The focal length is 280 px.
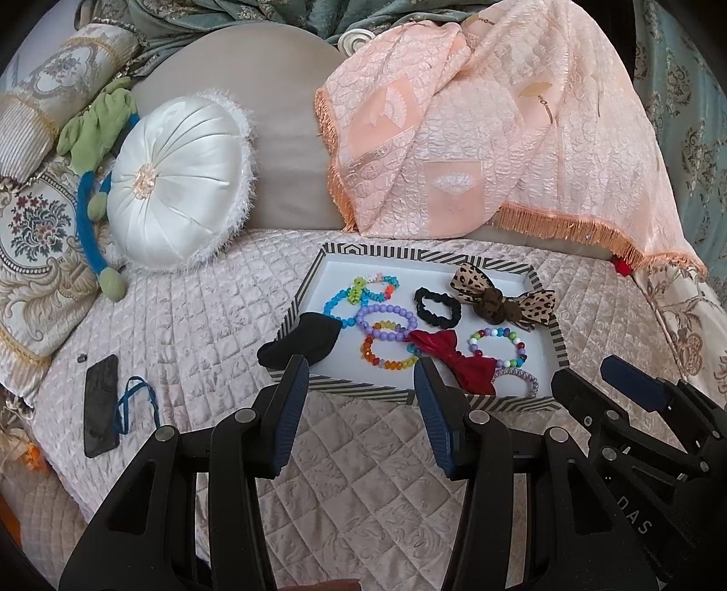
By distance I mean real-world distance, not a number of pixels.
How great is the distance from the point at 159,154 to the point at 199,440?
0.545 metres

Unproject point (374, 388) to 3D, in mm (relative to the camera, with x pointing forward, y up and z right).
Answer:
(249, -84, 14)

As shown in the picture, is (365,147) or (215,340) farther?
(365,147)

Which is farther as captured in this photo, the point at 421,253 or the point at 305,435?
the point at 421,253

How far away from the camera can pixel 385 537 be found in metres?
0.167

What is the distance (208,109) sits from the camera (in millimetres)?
379

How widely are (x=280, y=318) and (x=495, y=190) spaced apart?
15.53 inches

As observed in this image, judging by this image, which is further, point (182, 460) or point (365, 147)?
point (365, 147)

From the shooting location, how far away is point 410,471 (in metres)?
0.213

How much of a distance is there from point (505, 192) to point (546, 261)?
157 millimetres

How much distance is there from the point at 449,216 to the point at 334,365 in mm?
326

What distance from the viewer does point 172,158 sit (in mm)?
376

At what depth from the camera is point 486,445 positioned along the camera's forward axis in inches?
2.49

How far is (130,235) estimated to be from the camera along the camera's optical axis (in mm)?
403

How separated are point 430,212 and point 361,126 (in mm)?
194

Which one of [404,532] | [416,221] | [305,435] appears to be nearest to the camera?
[404,532]

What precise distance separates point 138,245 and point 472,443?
1.925 feet

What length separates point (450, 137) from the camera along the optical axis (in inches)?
15.79

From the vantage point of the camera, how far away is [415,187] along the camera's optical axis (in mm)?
461

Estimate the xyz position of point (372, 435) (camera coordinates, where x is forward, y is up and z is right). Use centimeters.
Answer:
(24.3, -13.0, 1.2)

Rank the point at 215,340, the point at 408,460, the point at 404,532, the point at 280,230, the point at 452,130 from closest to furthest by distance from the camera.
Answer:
1. the point at 404,532
2. the point at 408,460
3. the point at 215,340
4. the point at 452,130
5. the point at 280,230

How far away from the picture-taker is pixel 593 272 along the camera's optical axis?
16.53 inches

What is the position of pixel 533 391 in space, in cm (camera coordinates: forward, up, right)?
(25.5, -10.3, 19.2)
